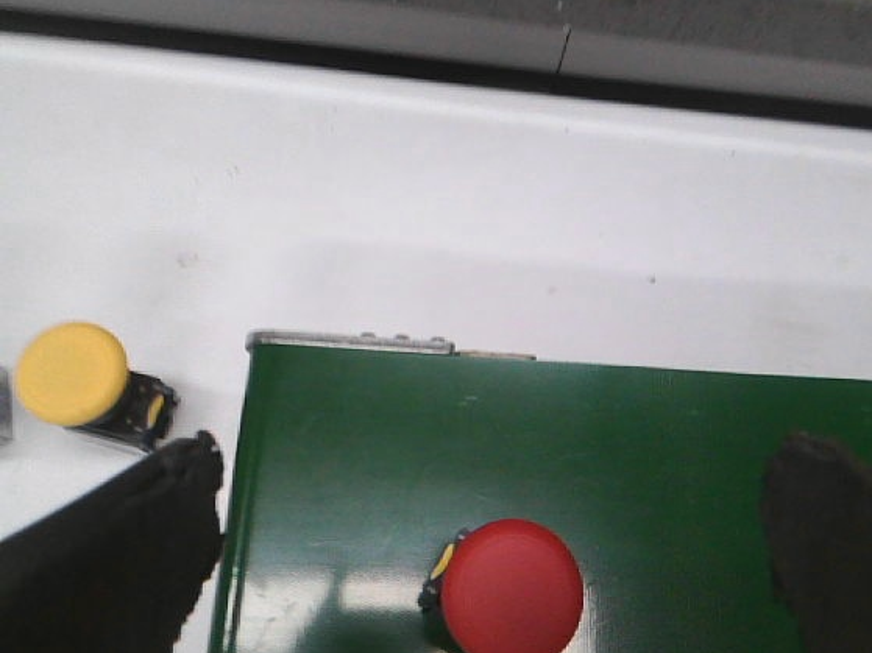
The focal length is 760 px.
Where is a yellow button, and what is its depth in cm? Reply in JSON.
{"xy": [70, 377], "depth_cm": 26.9}
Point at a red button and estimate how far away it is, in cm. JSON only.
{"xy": [510, 592], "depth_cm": 17.5}
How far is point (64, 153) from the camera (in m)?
0.380
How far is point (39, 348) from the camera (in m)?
0.271
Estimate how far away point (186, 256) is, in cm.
36.8
